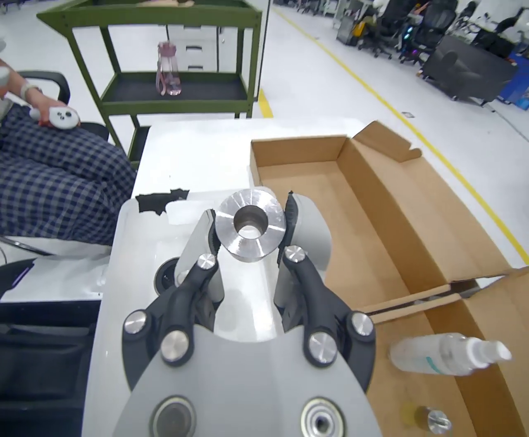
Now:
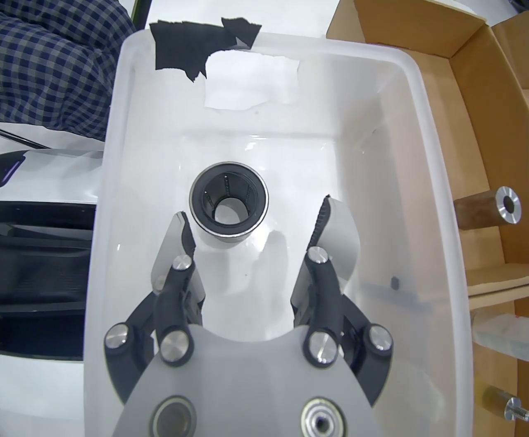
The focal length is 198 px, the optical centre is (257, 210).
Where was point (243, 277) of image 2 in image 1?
hidden
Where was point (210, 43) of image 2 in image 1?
[165, 200]
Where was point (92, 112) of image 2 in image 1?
[97, 225]
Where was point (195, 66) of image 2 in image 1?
[160, 208]
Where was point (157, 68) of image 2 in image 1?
[140, 211]
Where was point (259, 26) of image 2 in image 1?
[188, 190]
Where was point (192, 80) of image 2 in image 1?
[159, 215]
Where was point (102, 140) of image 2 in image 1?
[104, 244]
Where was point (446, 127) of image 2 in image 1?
[337, 205]
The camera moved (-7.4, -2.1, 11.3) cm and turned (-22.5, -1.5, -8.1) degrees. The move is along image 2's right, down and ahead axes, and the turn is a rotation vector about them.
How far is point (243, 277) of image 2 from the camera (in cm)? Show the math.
Match in image 1: hidden, so can't triangulate
Depth by eye ≈ 18.7 cm
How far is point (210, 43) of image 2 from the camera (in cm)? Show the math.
Match in image 1: (165, 200)
Lens distortion: too large to triangulate
Depth by eye ≈ 12.2 cm
